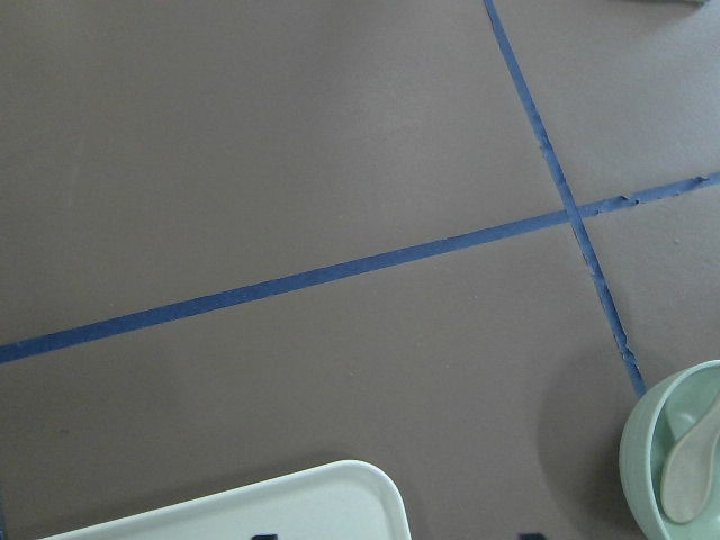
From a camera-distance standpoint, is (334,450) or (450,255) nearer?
(334,450)

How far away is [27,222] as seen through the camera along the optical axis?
311 millimetres

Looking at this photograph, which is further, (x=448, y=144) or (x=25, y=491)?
(x=448, y=144)

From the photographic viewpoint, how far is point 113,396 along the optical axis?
0.978ft

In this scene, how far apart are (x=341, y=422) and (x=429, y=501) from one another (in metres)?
0.072

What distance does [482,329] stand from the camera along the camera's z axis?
13.97 inches

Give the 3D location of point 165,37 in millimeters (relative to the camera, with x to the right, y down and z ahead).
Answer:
(-133, -161, 358)

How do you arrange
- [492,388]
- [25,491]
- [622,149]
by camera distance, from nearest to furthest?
[25,491], [492,388], [622,149]

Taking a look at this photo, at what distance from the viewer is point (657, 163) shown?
1.376 ft

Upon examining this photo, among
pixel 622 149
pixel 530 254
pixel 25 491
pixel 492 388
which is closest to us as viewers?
pixel 25 491

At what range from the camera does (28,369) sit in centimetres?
29.2

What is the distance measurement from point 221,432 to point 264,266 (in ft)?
0.340

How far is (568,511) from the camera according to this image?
0.336 metres

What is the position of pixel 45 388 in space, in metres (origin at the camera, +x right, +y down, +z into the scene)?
(-0.176, 0.065, 0.292)

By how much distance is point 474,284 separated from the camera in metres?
0.362

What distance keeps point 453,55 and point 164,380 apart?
0.312m

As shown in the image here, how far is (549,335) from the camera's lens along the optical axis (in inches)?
14.32

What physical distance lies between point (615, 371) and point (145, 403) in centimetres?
31.0

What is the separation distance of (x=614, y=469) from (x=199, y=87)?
0.380m

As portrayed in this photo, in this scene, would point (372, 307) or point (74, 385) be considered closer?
point (74, 385)

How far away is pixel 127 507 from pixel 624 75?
47.9 cm

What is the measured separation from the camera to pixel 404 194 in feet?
1.203

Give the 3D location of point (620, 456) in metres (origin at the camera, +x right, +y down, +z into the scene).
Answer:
(0.163, 0.115, 0.327)
